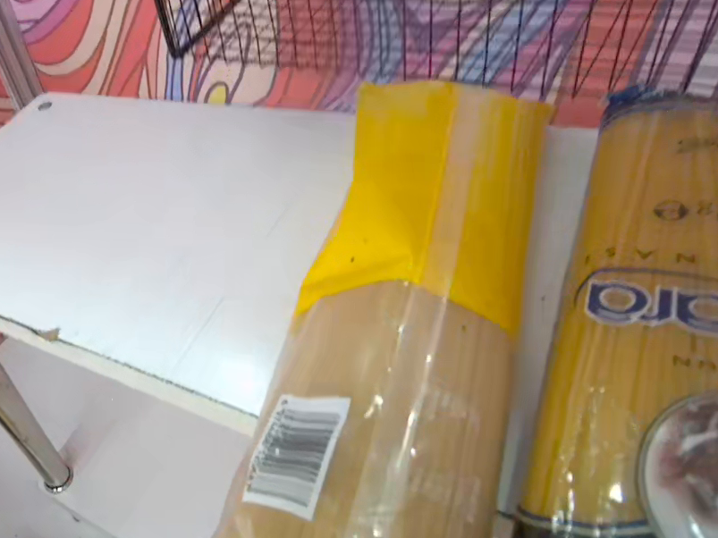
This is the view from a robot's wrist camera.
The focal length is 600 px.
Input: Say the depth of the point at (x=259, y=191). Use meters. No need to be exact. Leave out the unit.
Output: 0.33
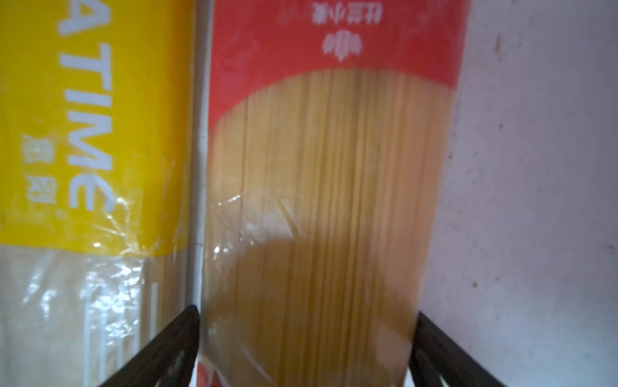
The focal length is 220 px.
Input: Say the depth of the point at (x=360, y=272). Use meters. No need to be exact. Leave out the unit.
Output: 0.07
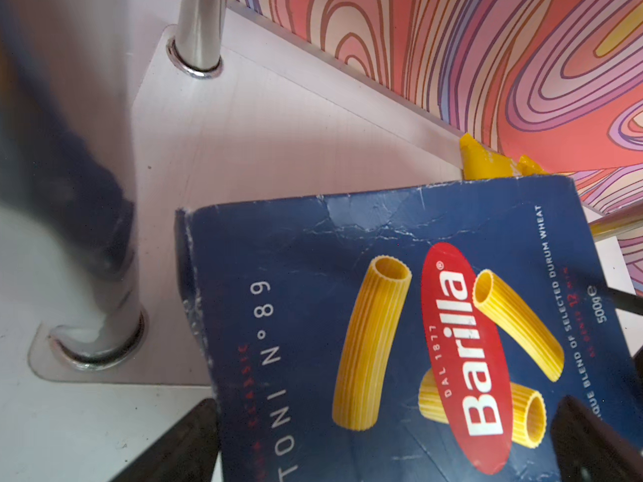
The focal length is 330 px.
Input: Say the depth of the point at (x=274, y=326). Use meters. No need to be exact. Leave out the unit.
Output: 0.11
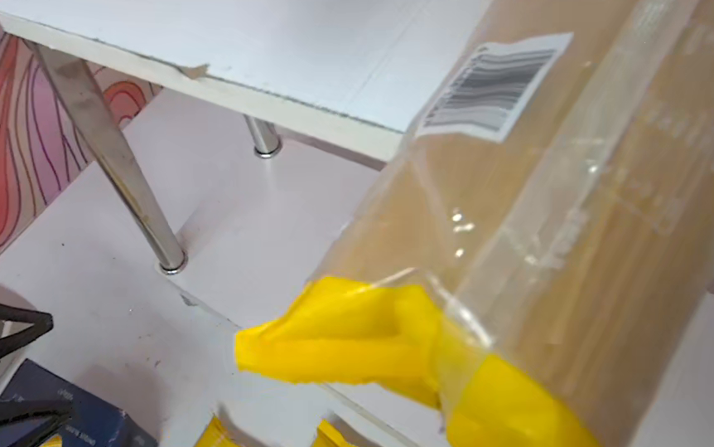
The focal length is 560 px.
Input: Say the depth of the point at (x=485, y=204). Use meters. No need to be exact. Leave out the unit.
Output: 0.14
